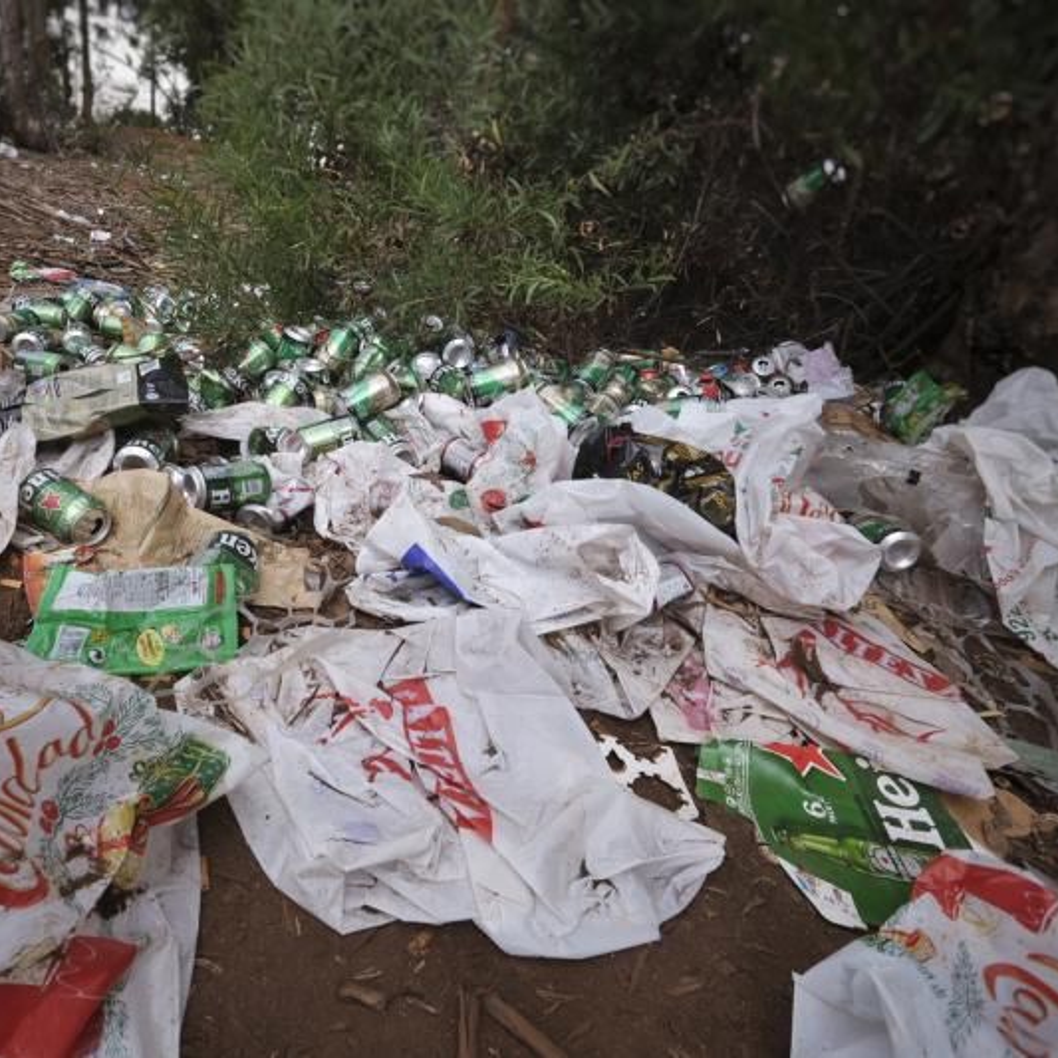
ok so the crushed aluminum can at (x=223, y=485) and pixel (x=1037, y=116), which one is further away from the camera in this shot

crushed aluminum can at (x=223, y=485)

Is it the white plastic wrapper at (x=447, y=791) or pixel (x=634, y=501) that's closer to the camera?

white plastic wrapper at (x=447, y=791)

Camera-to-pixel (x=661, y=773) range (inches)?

30.1

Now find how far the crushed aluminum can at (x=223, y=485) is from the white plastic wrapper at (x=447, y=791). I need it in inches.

18.1

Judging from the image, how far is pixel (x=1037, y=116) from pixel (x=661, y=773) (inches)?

21.6

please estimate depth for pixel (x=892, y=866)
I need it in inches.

27.4

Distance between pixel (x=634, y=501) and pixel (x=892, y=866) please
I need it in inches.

15.8

